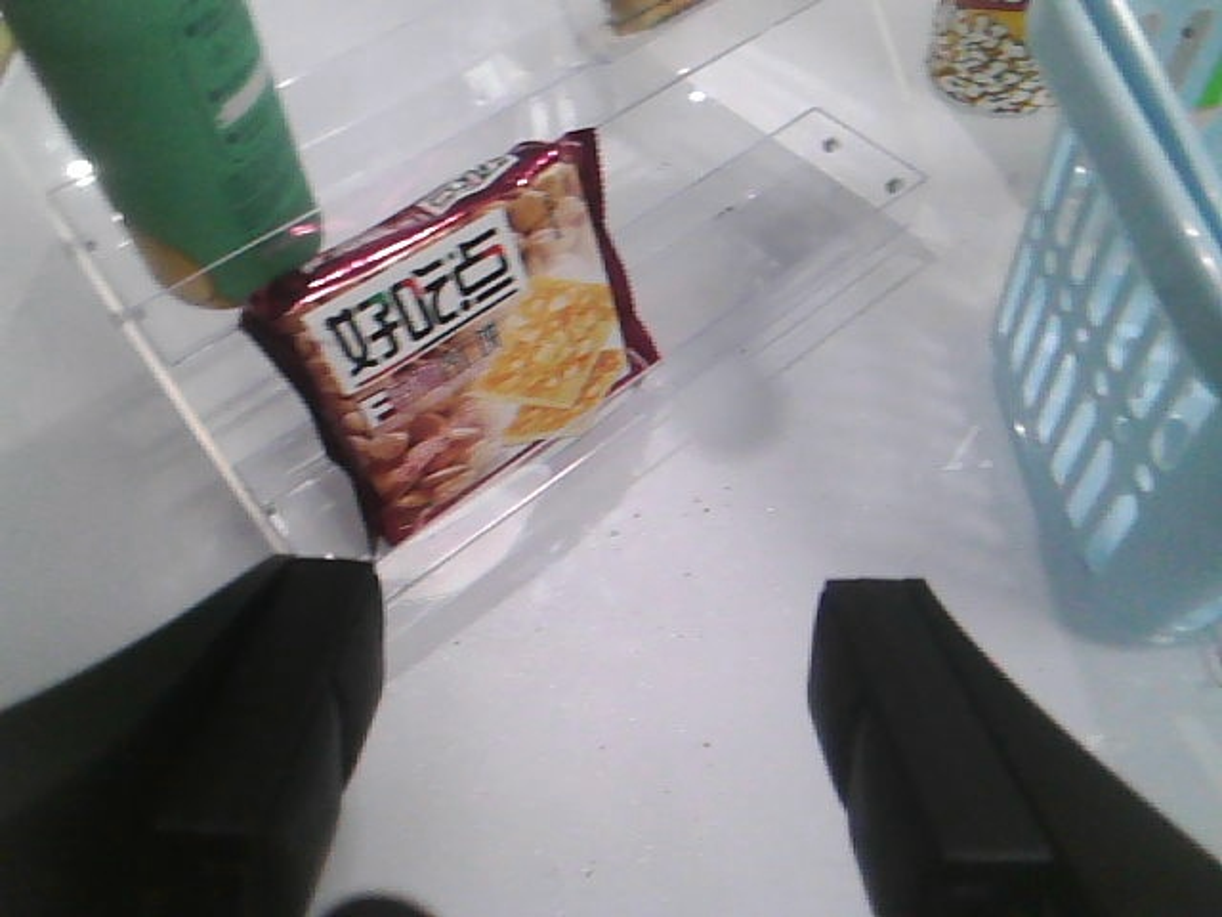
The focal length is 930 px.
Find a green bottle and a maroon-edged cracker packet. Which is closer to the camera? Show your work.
Green bottle: pixel (159, 86), depth ≈ 27.5 cm
Maroon-edged cracker packet: pixel (464, 335), depth ≈ 34.9 cm
Depths: 27.5 < 34.9
Answer: green bottle
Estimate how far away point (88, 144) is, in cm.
29.3
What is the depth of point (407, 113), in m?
0.568
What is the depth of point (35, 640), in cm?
38.3
